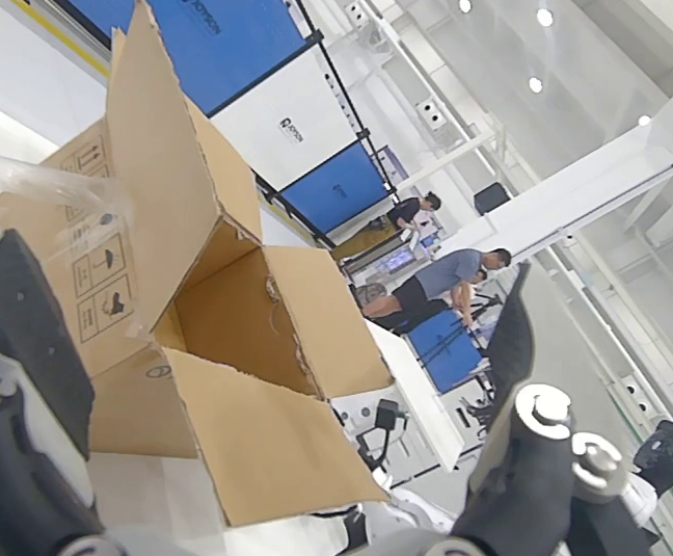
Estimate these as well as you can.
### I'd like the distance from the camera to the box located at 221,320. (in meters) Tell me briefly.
The camera is 0.63 meters from the box located at 221,320.

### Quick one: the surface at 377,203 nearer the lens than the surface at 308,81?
No

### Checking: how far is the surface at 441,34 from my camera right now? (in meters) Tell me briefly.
Somewhere near 7.18 meters.

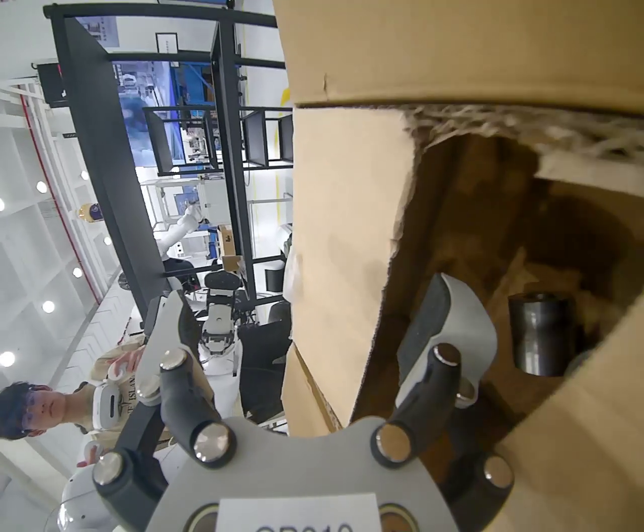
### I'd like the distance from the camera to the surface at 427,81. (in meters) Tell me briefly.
The camera is 0.07 meters from the surface at 427,81.

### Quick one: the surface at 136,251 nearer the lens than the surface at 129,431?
No

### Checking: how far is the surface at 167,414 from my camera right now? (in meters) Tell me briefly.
Somewhere near 0.06 meters.

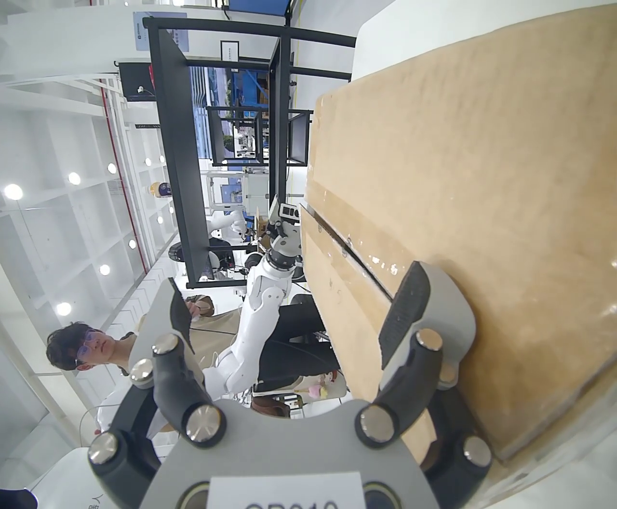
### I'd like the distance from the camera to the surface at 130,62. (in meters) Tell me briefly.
The camera is 3.00 meters from the surface at 130,62.

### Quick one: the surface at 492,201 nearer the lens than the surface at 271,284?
Yes

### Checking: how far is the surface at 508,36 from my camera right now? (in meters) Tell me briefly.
Somewhere near 0.06 meters.

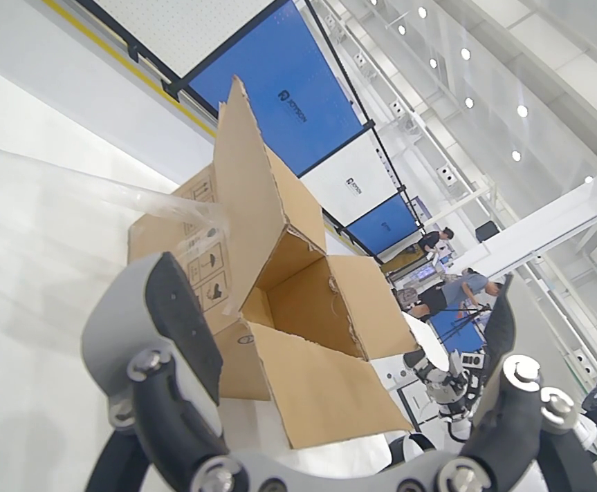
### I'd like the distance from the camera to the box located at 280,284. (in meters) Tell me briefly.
The camera is 0.69 meters from the box located at 280,284.

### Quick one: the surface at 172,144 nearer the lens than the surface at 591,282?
Yes

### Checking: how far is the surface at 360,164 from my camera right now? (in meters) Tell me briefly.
Somewhere near 3.76 meters.

